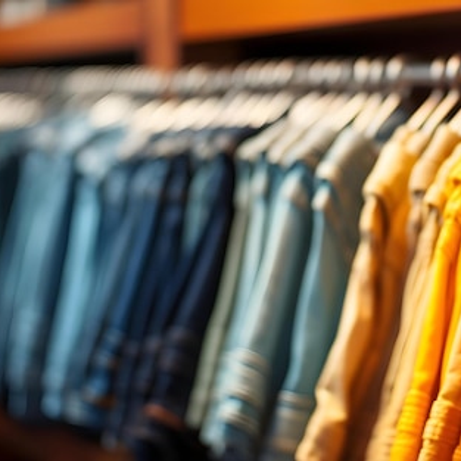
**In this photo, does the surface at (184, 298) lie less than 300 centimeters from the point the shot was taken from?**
Yes.

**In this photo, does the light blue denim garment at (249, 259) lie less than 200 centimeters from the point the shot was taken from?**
No.

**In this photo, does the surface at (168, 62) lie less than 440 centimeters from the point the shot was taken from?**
Yes.

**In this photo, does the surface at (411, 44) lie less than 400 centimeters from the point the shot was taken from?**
Yes.

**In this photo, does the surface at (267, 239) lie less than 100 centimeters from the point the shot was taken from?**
No.

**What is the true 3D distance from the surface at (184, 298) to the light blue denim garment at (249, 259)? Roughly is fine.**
Estimated: 15 centimeters.

